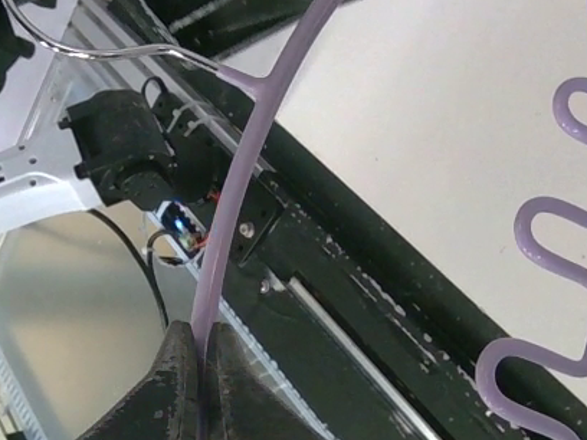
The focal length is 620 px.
What depth does the camera see point x=288, y=400 at?
A) 107.3 centimeters B) 435.1 centimeters C) 53.3 centimeters D) 216.1 centimeters
C) 53.3 centimeters

Tell me the distance from the camera to point x=23, y=206.
A) 8.2 centimeters B) 26.3 centimeters C) 46.9 centimeters D) 14.7 centimeters
C) 46.9 centimeters

Is point x=190, y=276 in front of point x=451, y=390, as seen from the camera?
A) No B) Yes
A) No

Estimate depth: point x=330, y=193.
A) 54.0 centimeters B) 31.3 centimeters
A) 54.0 centimeters

Less than 20 centimeters from the camera: is that where point x=337, y=324 is?
A) Yes B) No
B) No

Need depth of point x=379, y=279 from the camera.
A) 50.1 centimeters B) 23.2 centimeters C) 108.4 centimeters
A) 50.1 centimeters

